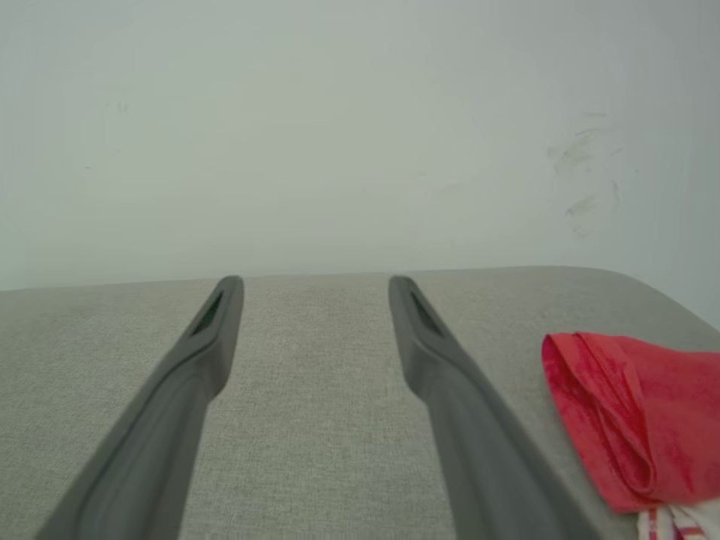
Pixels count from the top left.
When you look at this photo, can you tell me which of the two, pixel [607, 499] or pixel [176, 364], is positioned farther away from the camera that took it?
Pixel [607, 499] is further.
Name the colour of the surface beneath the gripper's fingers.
Grey
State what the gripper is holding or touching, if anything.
The gripper is open and isn't holding anything.
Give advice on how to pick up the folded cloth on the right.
Pinch a raised fold of the cloth between the fingers and lift it slowly, since it is soft and may unfold.
